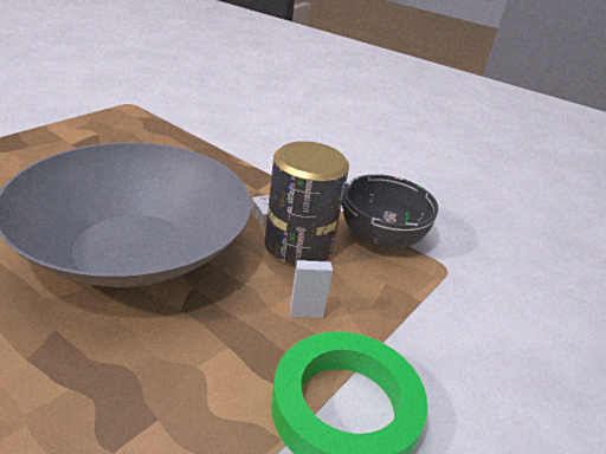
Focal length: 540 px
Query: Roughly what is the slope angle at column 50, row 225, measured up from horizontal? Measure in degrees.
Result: ~43 deg.
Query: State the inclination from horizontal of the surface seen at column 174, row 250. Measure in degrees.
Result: ~0 deg.
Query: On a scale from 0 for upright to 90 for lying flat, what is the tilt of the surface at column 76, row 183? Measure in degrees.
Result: ~43 deg.
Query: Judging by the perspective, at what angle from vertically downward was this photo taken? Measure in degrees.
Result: ~56 deg.
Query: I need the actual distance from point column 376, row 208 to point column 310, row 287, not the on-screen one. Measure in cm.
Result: ~20.2cm.
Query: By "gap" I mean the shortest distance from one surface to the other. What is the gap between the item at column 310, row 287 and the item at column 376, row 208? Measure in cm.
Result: ~9.8cm.
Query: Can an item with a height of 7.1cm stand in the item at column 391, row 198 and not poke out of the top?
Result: No.
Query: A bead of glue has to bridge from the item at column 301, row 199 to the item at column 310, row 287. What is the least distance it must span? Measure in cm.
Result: ~5.8cm.
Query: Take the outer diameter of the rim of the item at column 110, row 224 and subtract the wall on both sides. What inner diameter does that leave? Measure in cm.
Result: ~22.0cm.
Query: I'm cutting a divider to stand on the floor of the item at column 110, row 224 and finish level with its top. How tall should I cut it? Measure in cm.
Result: ~5.9cm.
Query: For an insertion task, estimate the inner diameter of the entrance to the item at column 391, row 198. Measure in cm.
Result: ~9.7cm.
